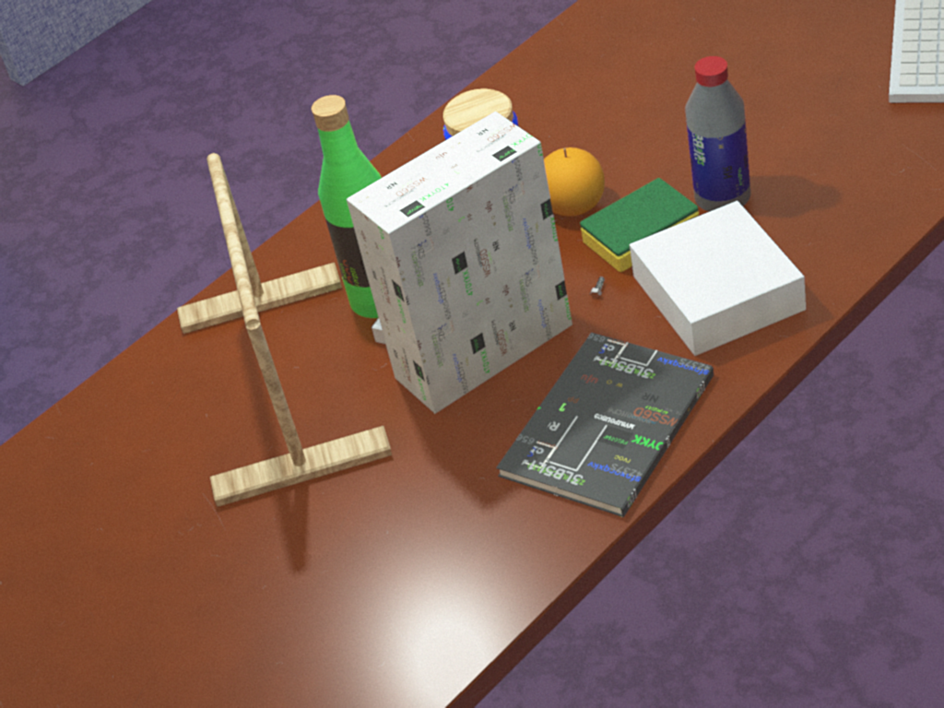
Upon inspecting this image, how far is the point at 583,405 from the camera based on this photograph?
5.319ft

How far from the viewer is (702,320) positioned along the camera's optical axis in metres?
1.632

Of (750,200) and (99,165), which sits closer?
(750,200)

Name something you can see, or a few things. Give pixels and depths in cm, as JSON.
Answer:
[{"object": "book", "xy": [606, 423], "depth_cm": 160.1}, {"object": "sponge", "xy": [635, 220], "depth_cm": 176.3}]

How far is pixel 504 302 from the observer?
5.380ft

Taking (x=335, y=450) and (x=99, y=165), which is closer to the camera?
(x=335, y=450)

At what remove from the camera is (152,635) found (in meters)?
1.529

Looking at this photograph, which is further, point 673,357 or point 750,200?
point 750,200

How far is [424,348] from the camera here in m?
1.606

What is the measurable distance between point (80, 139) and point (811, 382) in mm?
1522

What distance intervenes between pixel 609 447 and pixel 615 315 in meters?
0.176

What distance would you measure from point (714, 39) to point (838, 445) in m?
0.837

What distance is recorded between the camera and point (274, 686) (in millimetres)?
1471

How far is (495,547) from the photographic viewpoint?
5.042 feet

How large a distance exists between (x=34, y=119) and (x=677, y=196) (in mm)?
2087

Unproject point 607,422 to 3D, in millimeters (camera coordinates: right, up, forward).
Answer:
(118, -60, 1601)

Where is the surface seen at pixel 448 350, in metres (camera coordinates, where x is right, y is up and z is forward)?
(-0.021, 0.003, 1.627)

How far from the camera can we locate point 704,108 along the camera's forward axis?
5.624ft
